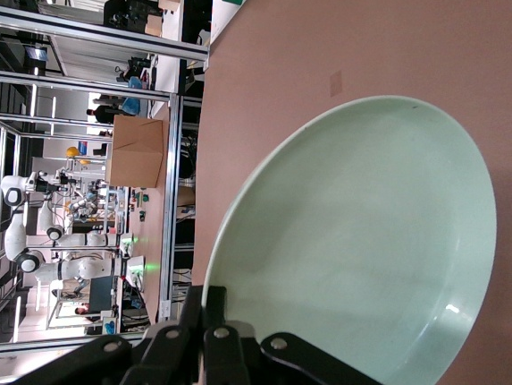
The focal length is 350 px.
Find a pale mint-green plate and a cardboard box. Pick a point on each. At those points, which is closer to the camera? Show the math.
Pale mint-green plate: at (354, 246), depth ≈ 19.7 cm
Cardboard box: at (135, 154), depth ≈ 180.1 cm
Depths: 19.7 < 180.1
Answer: pale mint-green plate
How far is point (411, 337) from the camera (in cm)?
20.7
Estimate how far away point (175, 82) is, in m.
1.795
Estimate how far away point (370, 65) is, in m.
0.382
